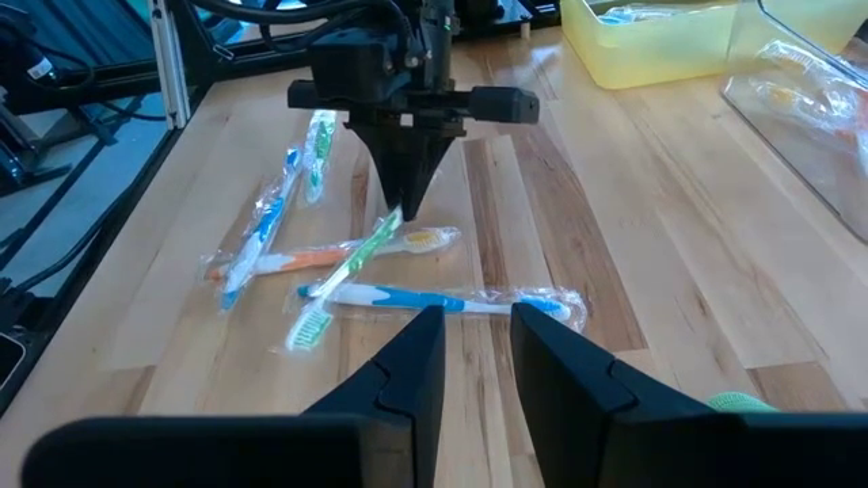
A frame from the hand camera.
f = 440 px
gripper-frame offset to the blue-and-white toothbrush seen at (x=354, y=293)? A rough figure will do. 71 millimeters to the left, 80 millimeters down and 171 millimeters forward.
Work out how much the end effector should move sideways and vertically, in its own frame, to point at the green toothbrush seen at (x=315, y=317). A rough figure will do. 97 millimeters to the left and 94 millimeters down.
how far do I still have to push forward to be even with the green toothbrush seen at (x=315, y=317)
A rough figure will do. 161 millimeters.
